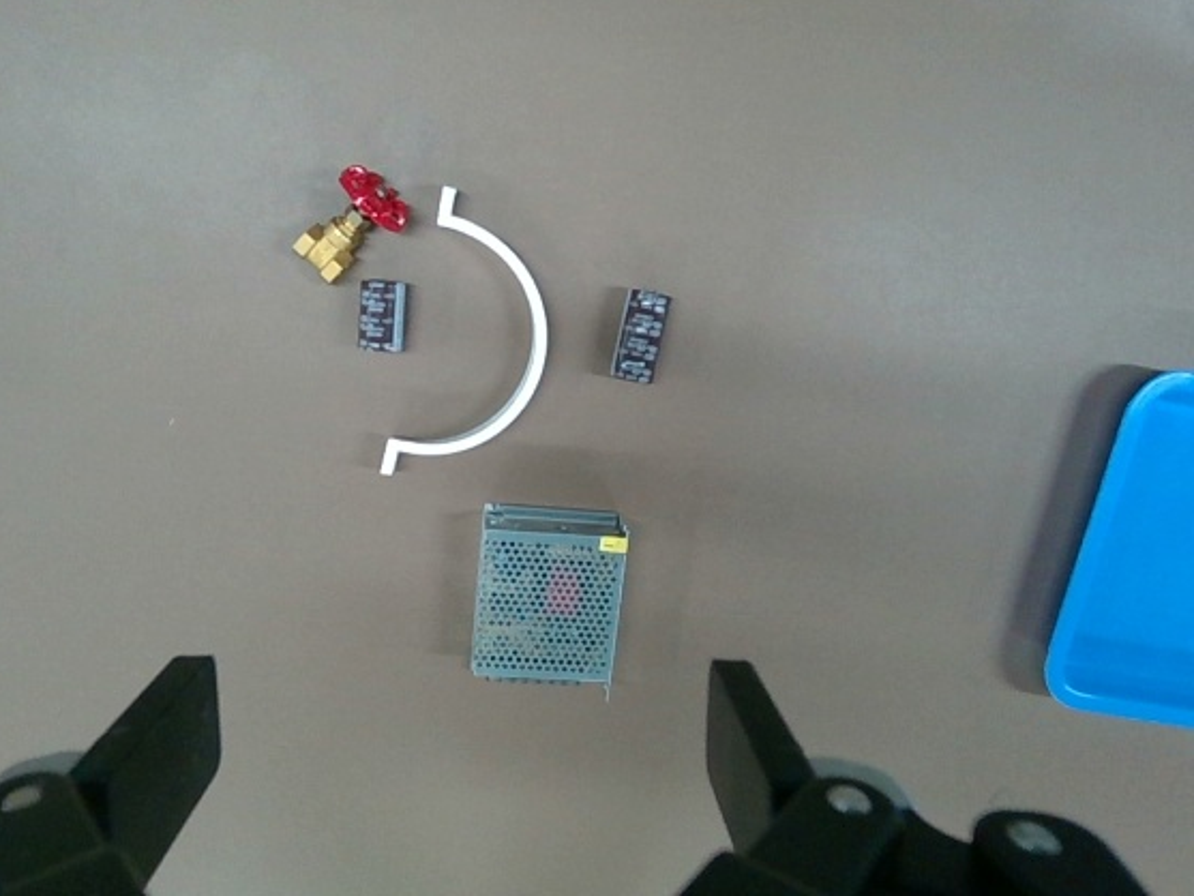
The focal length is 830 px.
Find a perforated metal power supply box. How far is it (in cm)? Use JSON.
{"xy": [554, 562], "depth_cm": 57.2}
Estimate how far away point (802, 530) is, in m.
0.620
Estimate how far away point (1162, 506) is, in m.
0.629
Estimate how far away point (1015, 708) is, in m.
0.657
